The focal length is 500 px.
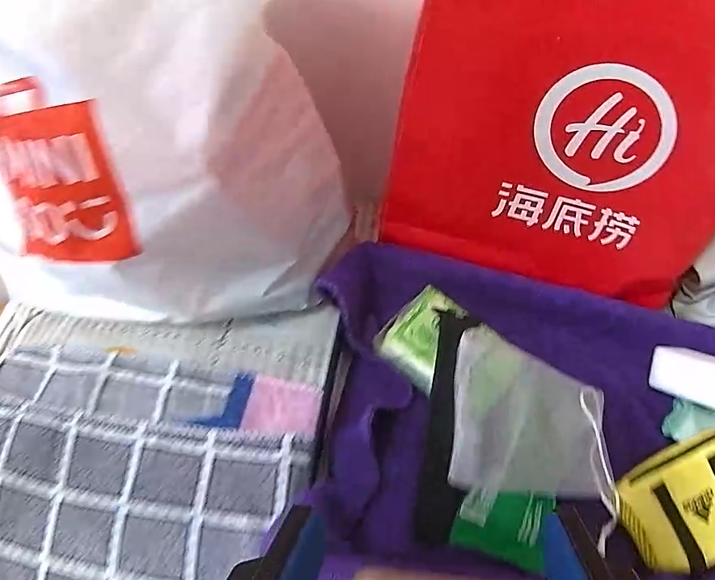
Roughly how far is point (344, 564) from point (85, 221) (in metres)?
0.198

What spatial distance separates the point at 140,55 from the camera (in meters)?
0.164

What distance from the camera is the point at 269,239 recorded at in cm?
27.1

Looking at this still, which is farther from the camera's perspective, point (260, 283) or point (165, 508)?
point (260, 283)

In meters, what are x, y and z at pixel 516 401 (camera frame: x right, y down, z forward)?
(0.090, 0.062, 0.267)

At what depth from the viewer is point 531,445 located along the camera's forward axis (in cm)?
25.3

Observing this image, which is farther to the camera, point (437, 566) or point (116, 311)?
point (116, 311)

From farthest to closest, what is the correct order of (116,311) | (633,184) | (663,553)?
(116,311) → (633,184) → (663,553)

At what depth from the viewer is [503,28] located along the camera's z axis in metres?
0.222

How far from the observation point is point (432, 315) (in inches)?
11.39

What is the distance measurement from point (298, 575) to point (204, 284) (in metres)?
0.206

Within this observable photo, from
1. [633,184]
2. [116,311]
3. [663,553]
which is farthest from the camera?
[116,311]

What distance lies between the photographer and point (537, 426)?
10.26 inches

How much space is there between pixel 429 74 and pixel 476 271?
13.6 cm

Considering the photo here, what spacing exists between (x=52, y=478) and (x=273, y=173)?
203 millimetres

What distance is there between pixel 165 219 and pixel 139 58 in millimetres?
78

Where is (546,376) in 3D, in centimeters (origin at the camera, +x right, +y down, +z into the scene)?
(11.4, 5.1, 28.2)

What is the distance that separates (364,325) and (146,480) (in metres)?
0.153

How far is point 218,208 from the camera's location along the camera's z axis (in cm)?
22.6

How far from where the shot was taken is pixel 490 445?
0.247 m

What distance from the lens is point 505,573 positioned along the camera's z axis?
0.211 m

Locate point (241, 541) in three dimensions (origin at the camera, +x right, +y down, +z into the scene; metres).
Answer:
(-0.061, 0.119, 0.217)

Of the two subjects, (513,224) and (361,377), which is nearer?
(361,377)
